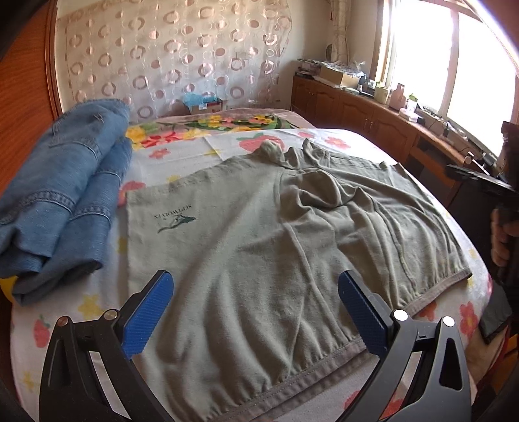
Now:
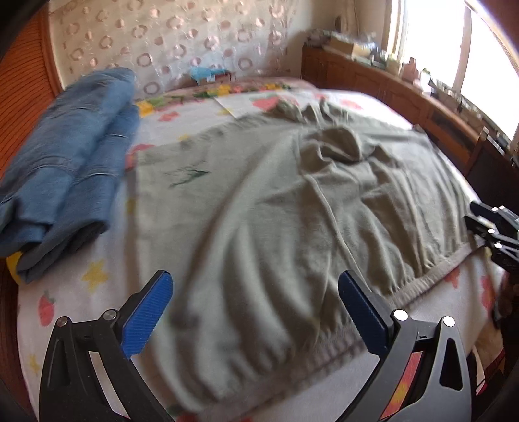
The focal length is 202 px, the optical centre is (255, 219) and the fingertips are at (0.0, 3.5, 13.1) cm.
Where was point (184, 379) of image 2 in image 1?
[171, 405]
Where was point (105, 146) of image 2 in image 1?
[99, 184]
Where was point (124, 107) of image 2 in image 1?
[118, 141]
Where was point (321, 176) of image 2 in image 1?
[298, 224]
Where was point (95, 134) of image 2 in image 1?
[90, 171]
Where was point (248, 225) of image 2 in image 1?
[229, 272]
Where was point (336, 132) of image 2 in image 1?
[316, 178]
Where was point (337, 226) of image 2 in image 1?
[311, 273]
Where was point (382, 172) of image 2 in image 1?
[360, 216]
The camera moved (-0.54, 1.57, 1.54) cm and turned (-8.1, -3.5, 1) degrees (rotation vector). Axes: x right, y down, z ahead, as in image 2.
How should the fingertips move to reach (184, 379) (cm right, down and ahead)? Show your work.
Same point in image 1: (171, 405)
Lens distortion: too large to triangulate
Depth by eye: about 8.3 cm
Right of the camera: about -4.1 cm
Down from the camera: about 9.2 cm
Offset = (right, down, depth) - fingertips = (-4.1, 9.2, 8.3) - (0.0, 3.5, 13.1) = (-4.1, 5.7, -4.8) cm
Between the fingers? no
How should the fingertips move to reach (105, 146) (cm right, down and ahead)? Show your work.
Same point in image 1: (99, 184)
Lens distortion: too large to triangulate
Depth by eye: about 15.6 cm
Right of the camera: about -15.5 cm
Down from the camera: about -7.5 cm
Offset = (right, down, depth) - fingertips = (-15.5, -7.5, 15.6) - (0.0, 3.5, 13.1) = (-15.5, -11.0, 2.5) cm
Between the fingers? no
